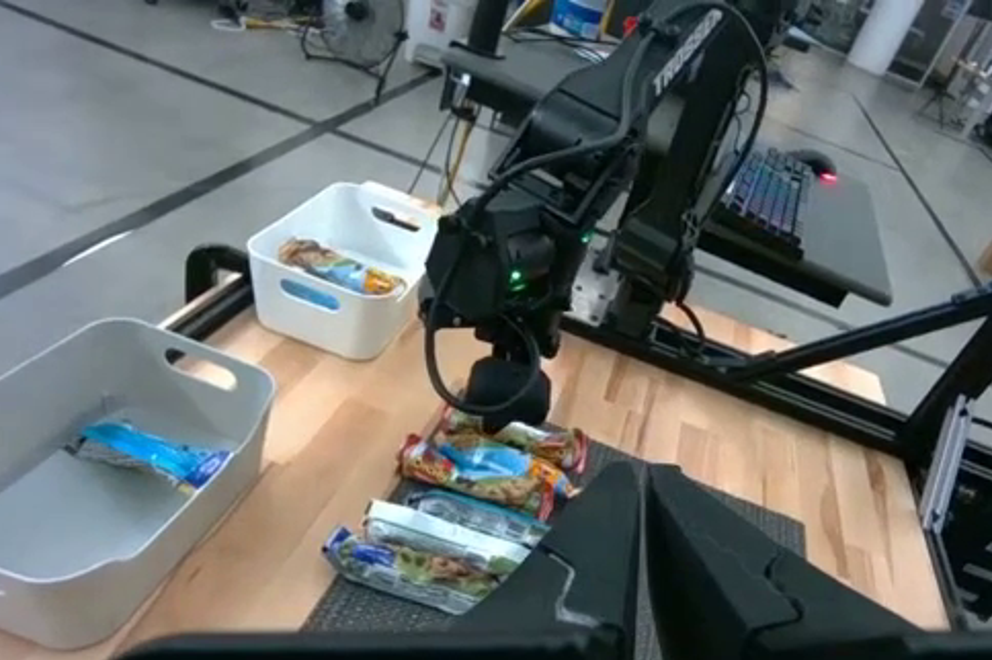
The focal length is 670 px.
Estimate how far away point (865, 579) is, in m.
0.606
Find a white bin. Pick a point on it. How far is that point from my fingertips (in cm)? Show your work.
Where the fingertips would meet: at (641, 491), depth ≈ 11.0 cm
White bin: at (56, 533), depth ≈ 41.8 cm
Ahead = object depth - fingertip depth = 41.8 - 11.0 = 30.8 cm
Right of the fingertips ≈ -34.4 cm
Down from the fingertips ≈ 8.2 cm
Total distance = √(ahead² + right² + down²) = √(30.8² + (-34.4)² + 8.2²) = 46.9 cm
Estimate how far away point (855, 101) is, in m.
5.675
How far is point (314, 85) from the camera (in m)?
3.347
